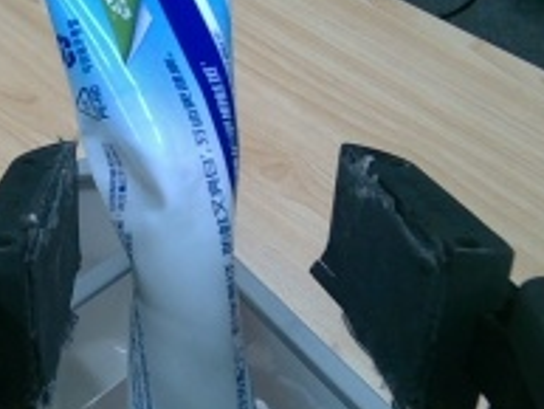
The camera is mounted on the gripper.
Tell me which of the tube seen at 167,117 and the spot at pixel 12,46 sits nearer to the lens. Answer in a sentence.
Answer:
Between the tube seen at 167,117 and the spot at pixel 12,46, the one more in the foreground is the tube seen at 167,117.
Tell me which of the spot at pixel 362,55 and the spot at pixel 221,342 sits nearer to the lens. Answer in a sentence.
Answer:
Between the spot at pixel 362,55 and the spot at pixel 221,342, the one more in the foreground is the spot at pixel 221,342.
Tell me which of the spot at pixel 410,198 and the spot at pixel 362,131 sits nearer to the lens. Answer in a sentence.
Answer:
Between the spot at pixel 410,198 and the spot at pixel 362,131, the one more in the foreground is the spot at pixel 410,198.
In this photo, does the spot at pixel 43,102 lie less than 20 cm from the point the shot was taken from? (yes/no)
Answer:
no
